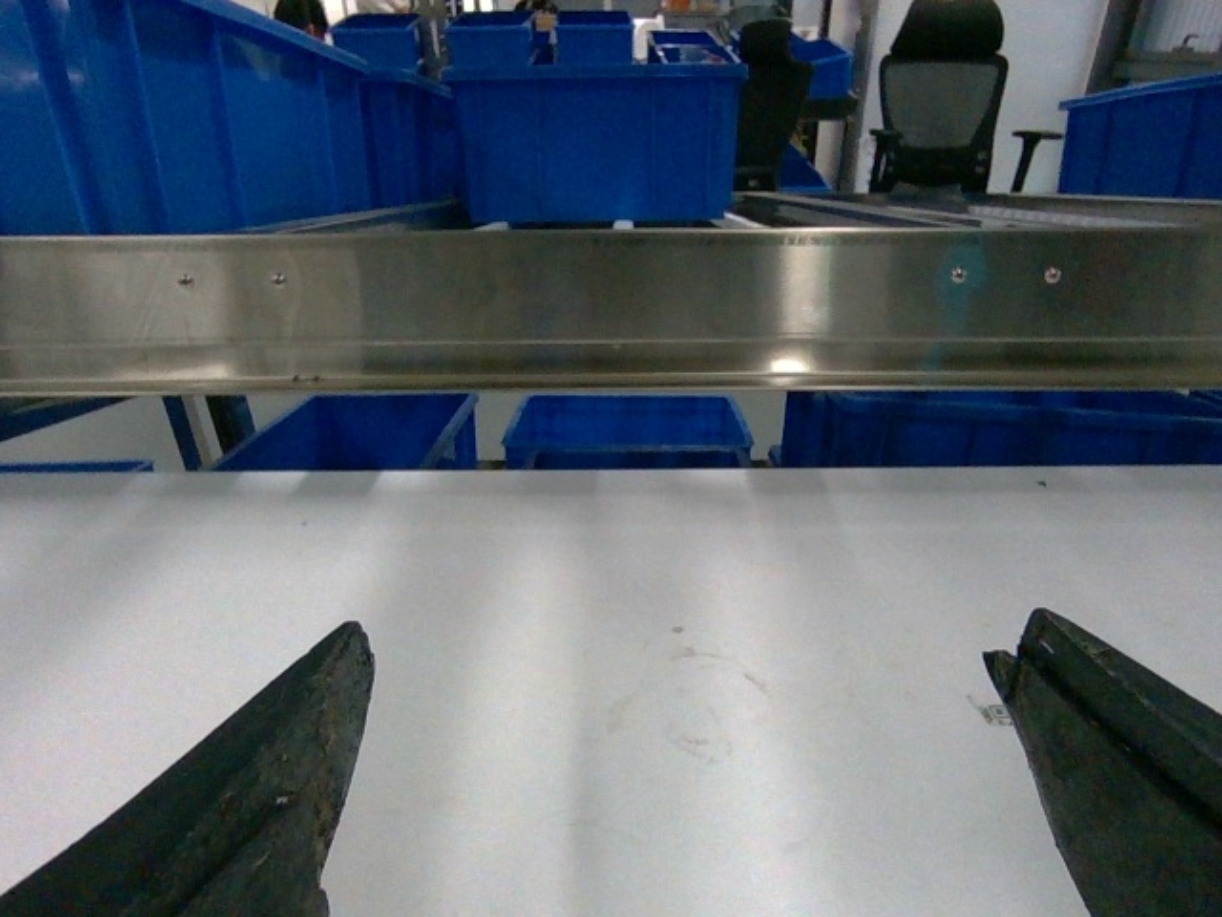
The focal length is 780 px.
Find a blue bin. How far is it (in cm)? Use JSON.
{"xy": [337, 430], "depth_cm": 156.6}
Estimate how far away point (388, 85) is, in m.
0.878
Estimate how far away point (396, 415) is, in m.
1.550
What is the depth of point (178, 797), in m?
0.069
